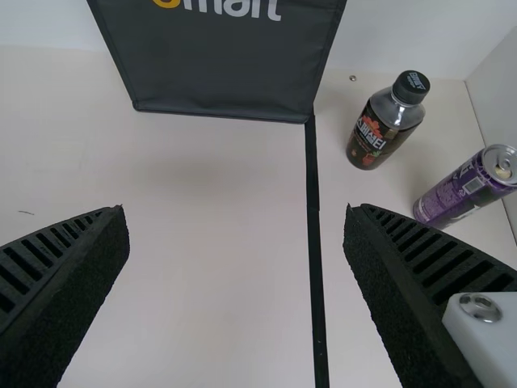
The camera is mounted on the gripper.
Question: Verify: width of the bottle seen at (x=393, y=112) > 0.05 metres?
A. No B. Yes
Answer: B.

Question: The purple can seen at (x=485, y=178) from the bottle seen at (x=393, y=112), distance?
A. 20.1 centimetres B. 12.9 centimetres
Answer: B.

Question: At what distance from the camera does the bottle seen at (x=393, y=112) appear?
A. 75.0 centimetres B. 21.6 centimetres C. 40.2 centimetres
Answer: C.

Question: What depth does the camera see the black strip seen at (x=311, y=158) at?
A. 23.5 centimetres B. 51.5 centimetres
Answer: B.

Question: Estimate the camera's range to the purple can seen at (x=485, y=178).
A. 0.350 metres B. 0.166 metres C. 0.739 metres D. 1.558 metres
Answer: A.

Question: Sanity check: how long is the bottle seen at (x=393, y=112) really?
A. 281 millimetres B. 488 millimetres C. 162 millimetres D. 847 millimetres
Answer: C.

